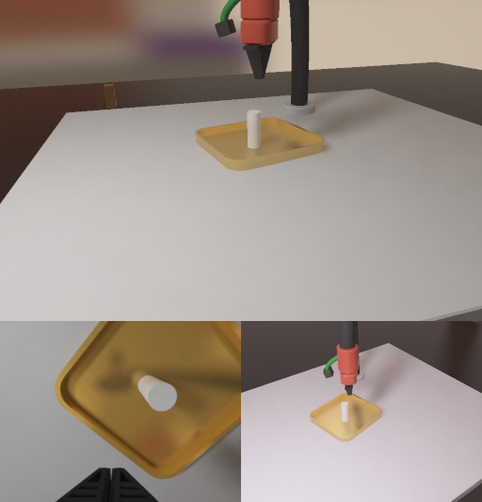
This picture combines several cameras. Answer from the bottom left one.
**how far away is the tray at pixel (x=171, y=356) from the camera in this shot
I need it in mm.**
207

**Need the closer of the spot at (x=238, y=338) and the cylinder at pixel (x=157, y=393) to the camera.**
cylinder at pixel (x=157, y=393)

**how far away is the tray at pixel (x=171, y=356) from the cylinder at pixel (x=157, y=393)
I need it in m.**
0.087

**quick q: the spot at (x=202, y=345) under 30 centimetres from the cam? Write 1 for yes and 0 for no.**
1

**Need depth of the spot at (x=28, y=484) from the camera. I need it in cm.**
26.7

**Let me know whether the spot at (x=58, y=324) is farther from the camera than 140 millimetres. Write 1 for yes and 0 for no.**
1

